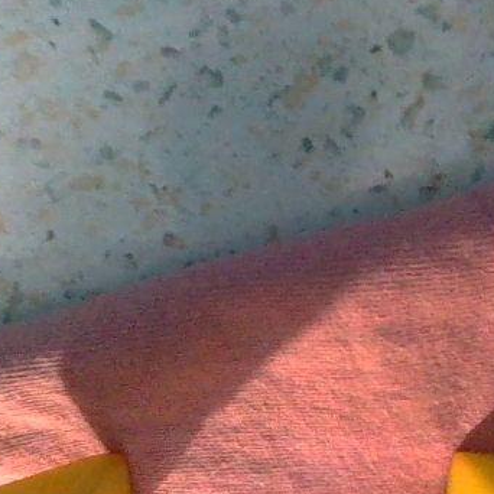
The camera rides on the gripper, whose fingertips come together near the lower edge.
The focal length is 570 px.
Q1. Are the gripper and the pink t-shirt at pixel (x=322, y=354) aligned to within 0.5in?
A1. no

